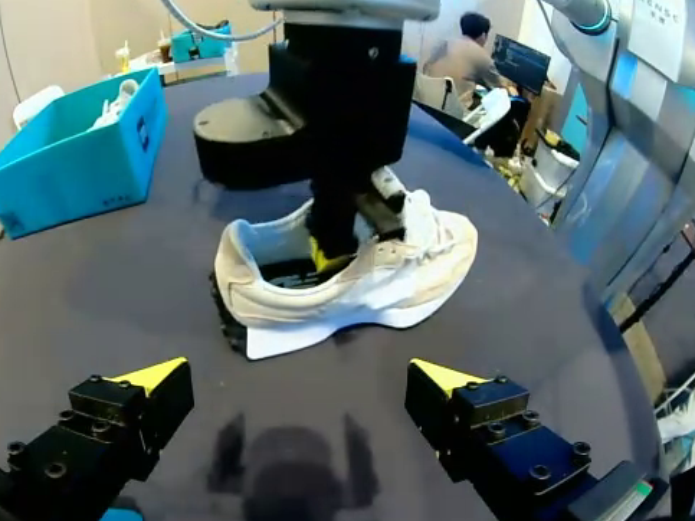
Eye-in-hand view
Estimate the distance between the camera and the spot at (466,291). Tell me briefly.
34.7 centimetres from the camera.
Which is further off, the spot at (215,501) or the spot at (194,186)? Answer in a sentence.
The spot at (194,186) is the farther one.
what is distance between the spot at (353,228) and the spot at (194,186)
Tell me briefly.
Best guess: 32.0 centimetres.
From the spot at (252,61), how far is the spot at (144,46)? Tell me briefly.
Approximately 90.8 centimetres.
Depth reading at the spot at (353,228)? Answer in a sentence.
That's 21.6 centimetres.
